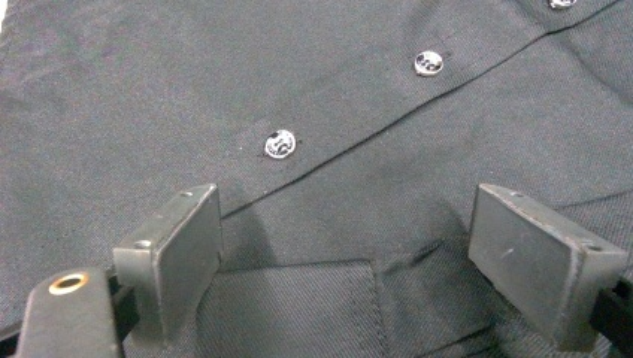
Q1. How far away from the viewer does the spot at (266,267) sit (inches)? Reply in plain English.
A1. That's 4.0in.

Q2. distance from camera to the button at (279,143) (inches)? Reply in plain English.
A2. 4.6in or so.

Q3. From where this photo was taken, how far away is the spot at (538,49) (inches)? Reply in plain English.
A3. 4.8in or so.

